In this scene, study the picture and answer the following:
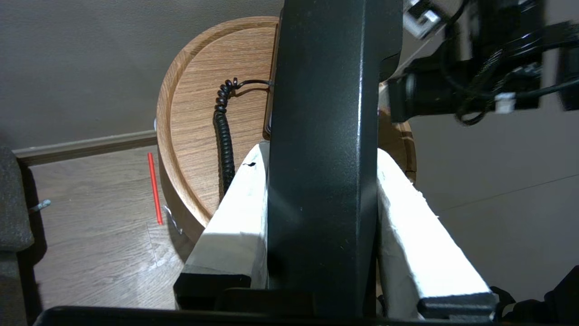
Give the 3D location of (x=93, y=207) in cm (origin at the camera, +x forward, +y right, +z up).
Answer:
(87.0, -58.3, -11.6)

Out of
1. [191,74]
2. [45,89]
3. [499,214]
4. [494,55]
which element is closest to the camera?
[494,55]

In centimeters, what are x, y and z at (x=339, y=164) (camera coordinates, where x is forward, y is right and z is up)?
(8.8, 1.5, 0.1)

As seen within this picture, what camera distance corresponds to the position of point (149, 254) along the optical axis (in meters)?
0.86

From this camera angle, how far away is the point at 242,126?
41.6 centimetres

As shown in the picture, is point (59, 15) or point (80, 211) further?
point (80, 211)

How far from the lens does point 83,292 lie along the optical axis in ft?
2.56

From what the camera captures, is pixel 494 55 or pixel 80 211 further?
pixel 80 211

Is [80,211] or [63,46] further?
[80,211]

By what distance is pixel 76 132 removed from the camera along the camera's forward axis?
2.592 ft

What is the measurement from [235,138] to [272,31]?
0.704 feet

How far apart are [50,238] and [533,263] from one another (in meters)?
1.33

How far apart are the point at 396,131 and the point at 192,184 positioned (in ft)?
1.15

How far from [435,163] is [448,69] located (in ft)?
2.44

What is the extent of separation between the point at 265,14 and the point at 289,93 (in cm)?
61.2

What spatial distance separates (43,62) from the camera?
0.54 m

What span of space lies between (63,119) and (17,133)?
0.11 meters

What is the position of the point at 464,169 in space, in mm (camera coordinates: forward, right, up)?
(899, 540, -2)

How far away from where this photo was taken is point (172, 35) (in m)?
0.59

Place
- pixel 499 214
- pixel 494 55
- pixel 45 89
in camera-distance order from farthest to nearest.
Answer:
pixel 499 214, pixel 45 89, pixel 494 55

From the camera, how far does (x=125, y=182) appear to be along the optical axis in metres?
0.93

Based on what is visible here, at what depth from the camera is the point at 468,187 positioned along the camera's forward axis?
0.90 meters

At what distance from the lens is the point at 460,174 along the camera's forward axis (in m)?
0.92
